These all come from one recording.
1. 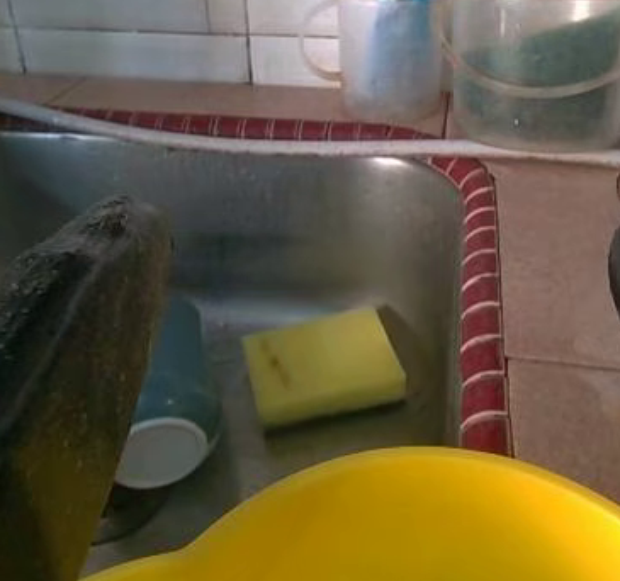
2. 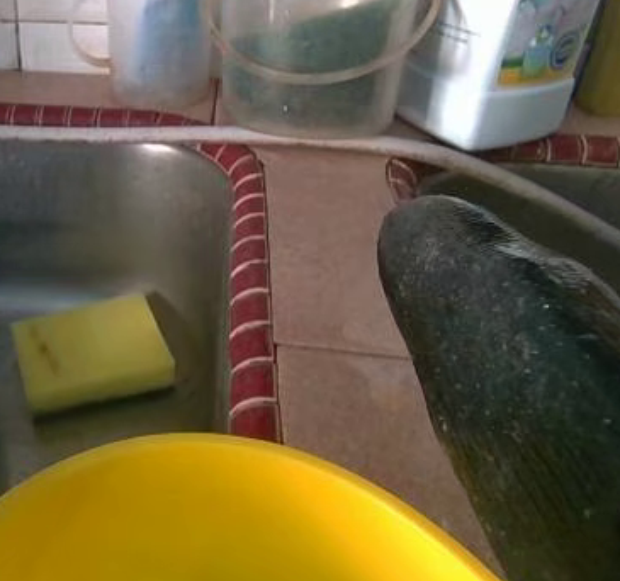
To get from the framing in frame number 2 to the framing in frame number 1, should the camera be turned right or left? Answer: left
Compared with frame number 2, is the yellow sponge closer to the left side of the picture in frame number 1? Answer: no
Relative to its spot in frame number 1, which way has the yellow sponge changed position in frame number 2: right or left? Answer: left
